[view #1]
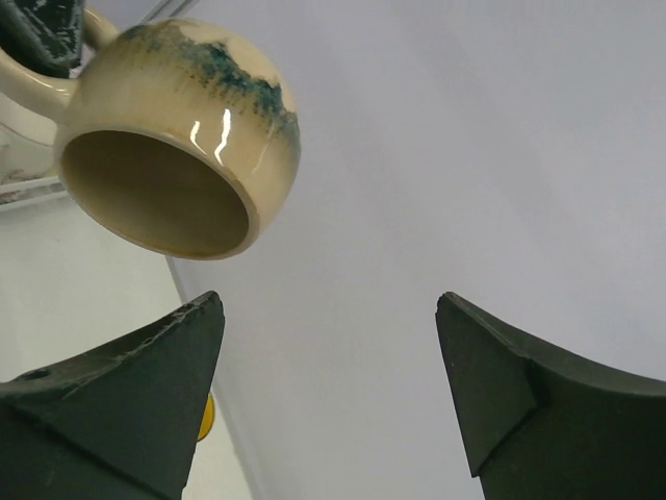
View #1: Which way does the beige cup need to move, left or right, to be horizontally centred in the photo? right
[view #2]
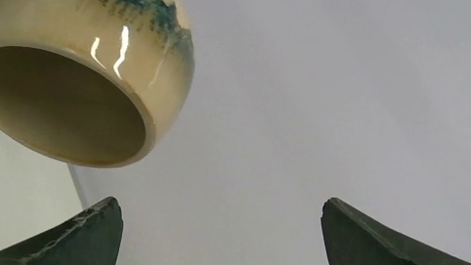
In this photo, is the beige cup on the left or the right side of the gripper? left
